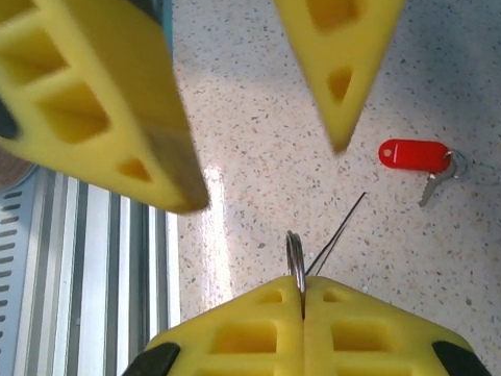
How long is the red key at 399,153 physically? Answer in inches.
Maybe 1.9 inches.
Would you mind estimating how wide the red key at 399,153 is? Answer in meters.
I'd say 0.021 meters.
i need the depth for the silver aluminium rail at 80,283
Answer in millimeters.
Estimated at 302 millimeters.
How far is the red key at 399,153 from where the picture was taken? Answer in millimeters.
285 millimeters from the camera.
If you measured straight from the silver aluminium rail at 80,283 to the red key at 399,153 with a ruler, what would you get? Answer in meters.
approx 0.253 meters
